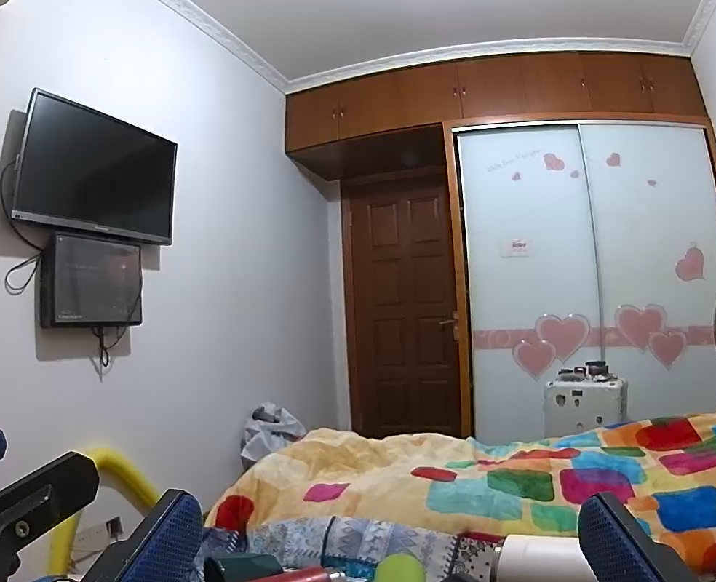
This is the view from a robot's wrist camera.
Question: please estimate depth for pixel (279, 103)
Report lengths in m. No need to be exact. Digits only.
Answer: 2.7

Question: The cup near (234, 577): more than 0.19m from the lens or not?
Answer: Yes.

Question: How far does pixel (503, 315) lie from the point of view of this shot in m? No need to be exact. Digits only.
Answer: 2.2

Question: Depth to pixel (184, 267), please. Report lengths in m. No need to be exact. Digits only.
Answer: 1.8

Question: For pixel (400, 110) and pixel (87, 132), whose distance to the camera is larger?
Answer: pixel (400, 110)

